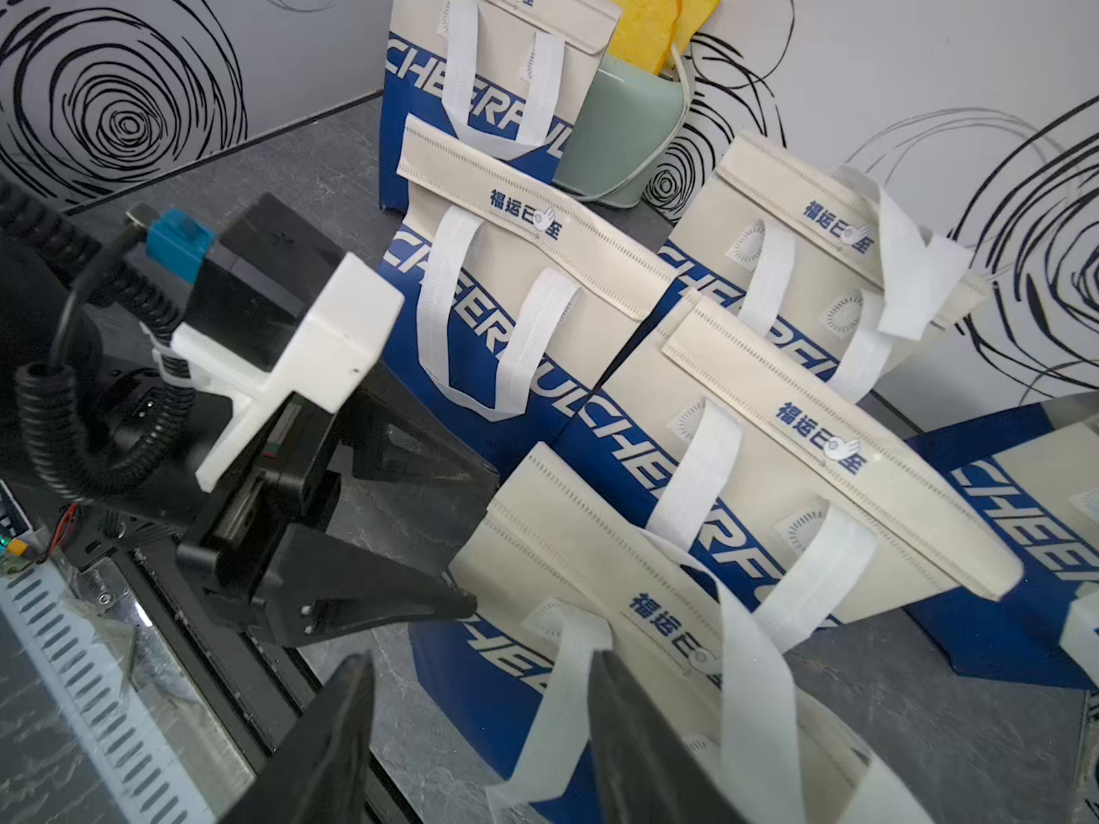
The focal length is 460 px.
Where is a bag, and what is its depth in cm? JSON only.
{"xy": [520, 53], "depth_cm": 42.0}
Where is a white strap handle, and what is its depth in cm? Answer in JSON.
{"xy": [547, 301], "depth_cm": 27.9}
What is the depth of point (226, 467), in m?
0.160
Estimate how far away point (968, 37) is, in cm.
44.6
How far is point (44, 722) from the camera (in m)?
0.322
